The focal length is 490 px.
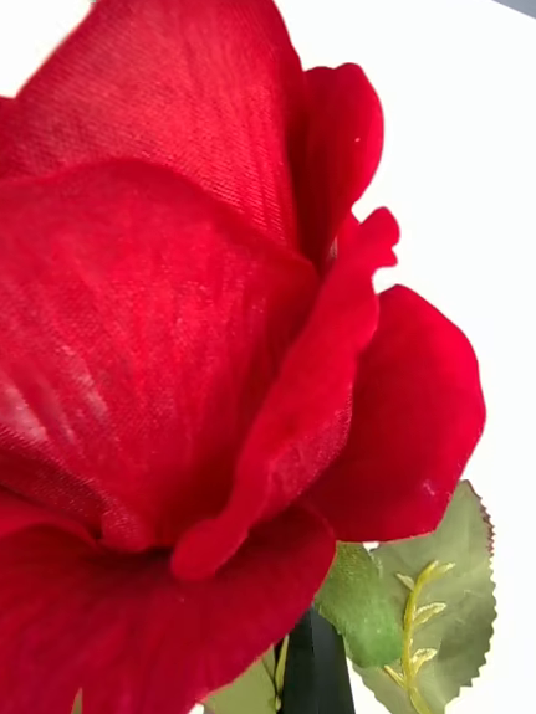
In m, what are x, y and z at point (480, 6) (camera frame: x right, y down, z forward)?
(0.152, -0.251, 0.348)

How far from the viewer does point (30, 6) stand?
0.296m

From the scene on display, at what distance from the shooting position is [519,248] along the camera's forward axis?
35.5 cm

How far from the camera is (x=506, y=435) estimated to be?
356mm

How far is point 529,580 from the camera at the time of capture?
14.25 inches

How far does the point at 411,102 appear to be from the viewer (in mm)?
340

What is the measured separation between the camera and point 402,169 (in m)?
0.338

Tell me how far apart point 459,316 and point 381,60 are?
0.607ft

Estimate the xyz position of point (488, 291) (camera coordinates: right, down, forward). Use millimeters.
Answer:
(158, -47, 350)

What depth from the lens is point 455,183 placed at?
0.345 metres

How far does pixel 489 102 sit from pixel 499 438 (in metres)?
0.244

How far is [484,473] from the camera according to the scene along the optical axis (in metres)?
0.353

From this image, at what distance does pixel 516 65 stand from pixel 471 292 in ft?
0.562

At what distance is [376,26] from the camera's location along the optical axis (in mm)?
334

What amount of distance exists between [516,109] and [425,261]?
0.136 meters

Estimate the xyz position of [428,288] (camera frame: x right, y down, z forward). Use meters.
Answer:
(0.112, -0.048, 0.341)
